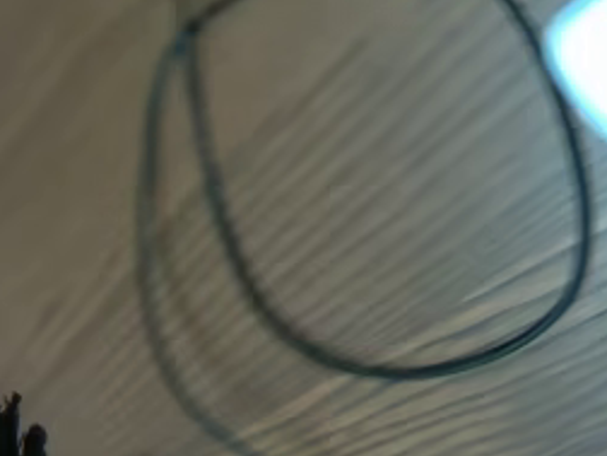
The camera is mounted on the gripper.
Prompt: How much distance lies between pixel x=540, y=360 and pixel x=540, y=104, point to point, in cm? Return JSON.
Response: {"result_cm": 10.5}

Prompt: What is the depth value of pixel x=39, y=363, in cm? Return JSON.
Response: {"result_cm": 50.9}

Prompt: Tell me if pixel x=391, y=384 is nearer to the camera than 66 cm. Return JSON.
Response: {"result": true}

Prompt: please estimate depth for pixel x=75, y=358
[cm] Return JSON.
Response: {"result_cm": 48.8}

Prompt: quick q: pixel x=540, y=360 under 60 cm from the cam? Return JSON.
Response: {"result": true}

